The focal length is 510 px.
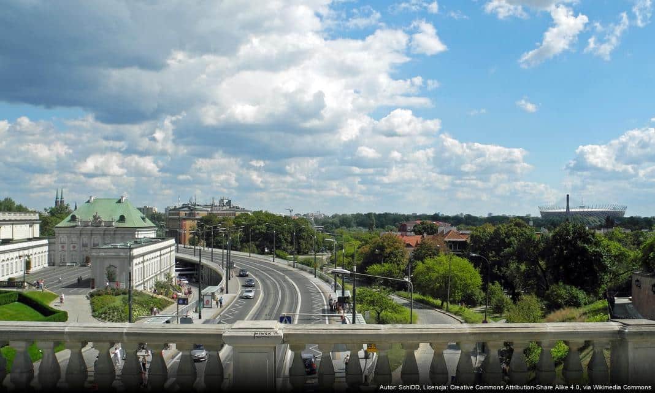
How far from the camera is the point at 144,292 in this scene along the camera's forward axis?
212ft

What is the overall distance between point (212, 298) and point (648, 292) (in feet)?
132

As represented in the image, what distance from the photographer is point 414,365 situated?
6.34 metres

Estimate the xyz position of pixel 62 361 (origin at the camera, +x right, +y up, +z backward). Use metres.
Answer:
(-3.45, -2.14, -6.70)

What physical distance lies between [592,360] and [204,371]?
193 inches

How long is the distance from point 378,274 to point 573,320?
50147 mm

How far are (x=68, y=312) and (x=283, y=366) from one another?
4887cm

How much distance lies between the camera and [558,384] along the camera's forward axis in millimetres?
6344

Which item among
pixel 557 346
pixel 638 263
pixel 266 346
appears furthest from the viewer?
pixel 638 263

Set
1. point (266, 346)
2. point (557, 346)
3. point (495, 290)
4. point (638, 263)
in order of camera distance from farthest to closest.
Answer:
point (495, 290), point (638, 263), point (557, 346), point (266, 346)

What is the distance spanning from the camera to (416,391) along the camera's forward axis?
20.2 feet

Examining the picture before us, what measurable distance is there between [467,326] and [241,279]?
237 ft

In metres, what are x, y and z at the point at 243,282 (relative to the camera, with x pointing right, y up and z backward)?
(-11.73, -11.99, -72.12)

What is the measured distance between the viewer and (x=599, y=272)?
4972 centimetres

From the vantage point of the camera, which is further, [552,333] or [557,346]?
[557,346]

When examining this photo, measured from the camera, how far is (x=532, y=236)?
255ft

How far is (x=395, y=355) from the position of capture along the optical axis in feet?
23.3

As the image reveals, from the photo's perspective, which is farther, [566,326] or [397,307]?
[397,307]

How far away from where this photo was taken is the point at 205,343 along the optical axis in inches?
246

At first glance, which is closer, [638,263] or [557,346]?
[557,346]

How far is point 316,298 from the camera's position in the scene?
5788 centimetres

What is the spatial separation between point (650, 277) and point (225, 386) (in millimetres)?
30654

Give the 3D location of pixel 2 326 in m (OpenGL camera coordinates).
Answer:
(-4.04, -1.62, -6.40)
